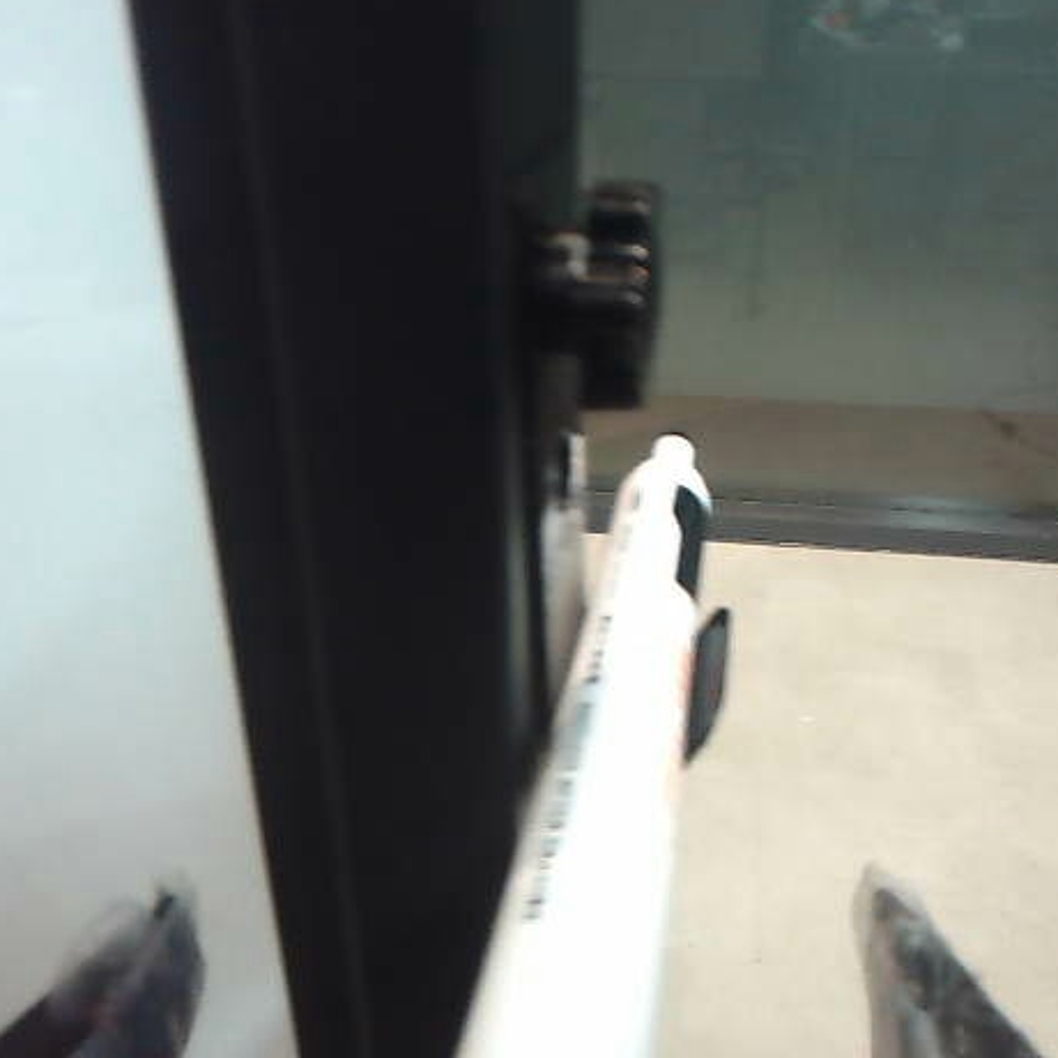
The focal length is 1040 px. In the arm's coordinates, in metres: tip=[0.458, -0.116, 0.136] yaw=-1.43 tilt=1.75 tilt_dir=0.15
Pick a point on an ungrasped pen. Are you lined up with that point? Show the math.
Ungrasped pen: at (615, 739)
Going straight down, the gripper lands at: (529, 909)
Offset right in the image ≈ 0.008 m
Offset up in the image ≈ 0.019 m
Image right, in the arm's axes = (cos(yaw), sin(yaw)) = (cos(-1.43), sin(-1.43)) = (0.140, -0.990)
Image up, in the arm's axes = (-sin(yaw), cos(yaw)) = (0.990, 0.140)
Move = offset right · image right + offset up · image up = 0.008 · (0.140, -0.990) + 0.019 · (0.990, 0.140) = (0.020, -0.005) m
New position = tip + move = (0.458, -0.116) + (0.020, -0.005) = (0.478, -0.121) m
Distance to move = √(0.020² + (-0.005)²) = 0.021 m
Lined up (within 0.02 m)? 0.021 ≥ 0.02, so no
